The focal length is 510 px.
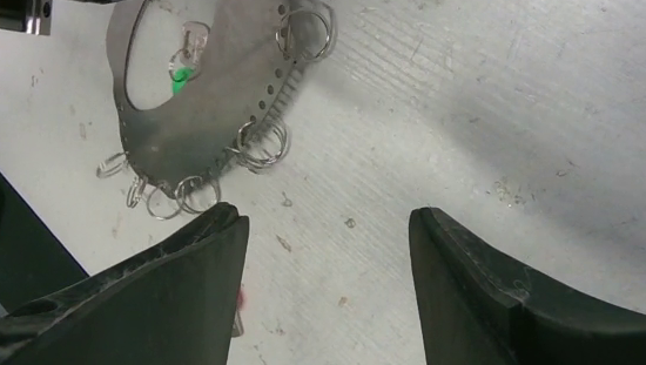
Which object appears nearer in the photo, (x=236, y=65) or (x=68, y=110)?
(x=236, y=65)

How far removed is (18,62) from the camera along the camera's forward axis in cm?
36.9

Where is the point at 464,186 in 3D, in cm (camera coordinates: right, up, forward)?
(5.7, -0.1, 20.4)

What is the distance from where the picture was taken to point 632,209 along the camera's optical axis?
0.564 ft

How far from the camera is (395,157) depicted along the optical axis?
0.218 metres

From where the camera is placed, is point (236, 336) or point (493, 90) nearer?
point (493, 90)

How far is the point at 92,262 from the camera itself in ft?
1.265

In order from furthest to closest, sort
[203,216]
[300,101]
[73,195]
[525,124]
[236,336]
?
1. [73,195]
2. [236,336]
3. [300,101]
4. [525,124]
5. [203,216]

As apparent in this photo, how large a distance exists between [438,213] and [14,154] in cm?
39.2

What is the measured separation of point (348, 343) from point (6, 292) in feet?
1.229

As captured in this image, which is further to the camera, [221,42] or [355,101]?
[221,42]

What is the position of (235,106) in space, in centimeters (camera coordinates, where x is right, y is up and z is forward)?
(-4.5, 3.9, 26.1)

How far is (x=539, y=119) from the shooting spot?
0.180 metres

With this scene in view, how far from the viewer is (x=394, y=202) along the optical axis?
224 mm

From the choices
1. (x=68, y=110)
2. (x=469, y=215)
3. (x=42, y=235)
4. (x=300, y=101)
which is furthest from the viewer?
(x=42, y=235)

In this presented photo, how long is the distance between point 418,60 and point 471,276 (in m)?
0.129

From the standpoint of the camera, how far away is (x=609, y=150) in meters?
0.171

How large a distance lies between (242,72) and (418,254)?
0.150 metres

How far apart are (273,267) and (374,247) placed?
67 mm

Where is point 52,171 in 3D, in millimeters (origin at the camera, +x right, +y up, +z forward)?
(-201, 8, 382)

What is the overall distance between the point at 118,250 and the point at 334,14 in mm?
238

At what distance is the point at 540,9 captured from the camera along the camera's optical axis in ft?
0.558

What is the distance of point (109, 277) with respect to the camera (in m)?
0.091
